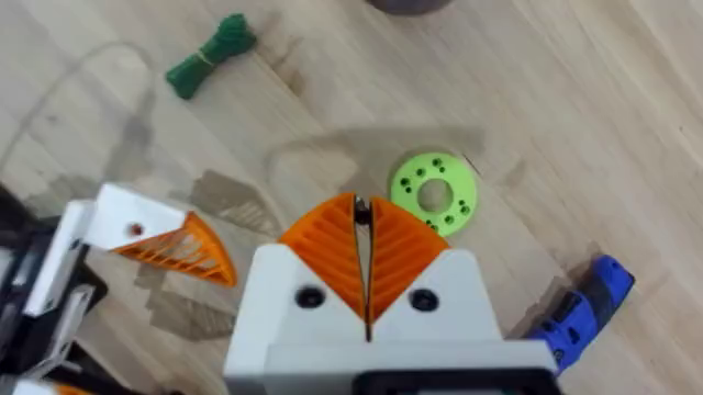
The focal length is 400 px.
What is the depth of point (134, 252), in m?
0.265
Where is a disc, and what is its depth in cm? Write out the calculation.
Location: (433, 194)
Opposite edges: (403, 164), (472, 213)
Apparent size = √((472 − 403)² + (213 − 164)²) = 85 px
Actual size ≈ 8.8 cm
Depth = focal length × actual size ÷ apparent size = 400 × 8.8 ÷ 85 = 41.4 cm
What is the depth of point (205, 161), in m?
0.417
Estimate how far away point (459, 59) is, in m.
0.413
